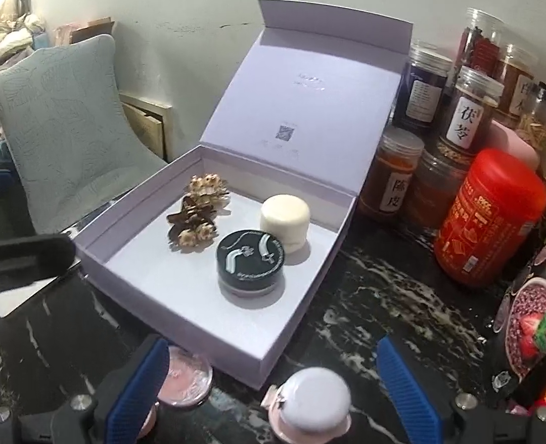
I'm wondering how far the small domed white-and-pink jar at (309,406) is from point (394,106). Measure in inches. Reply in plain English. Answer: Roughly 14.8 in in a straight line.
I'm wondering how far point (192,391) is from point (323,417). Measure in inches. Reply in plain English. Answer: Roughly 4.3 in in a straight line.
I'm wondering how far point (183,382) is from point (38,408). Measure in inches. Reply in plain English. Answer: Roughly 5.9 in in a straight line.
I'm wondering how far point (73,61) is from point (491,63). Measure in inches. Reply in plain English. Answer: Roughly 40.9 in in a straight line.
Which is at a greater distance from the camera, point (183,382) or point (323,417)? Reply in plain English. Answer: It would be point (183,382).
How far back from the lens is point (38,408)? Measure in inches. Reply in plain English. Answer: It's about 7.2 in away.
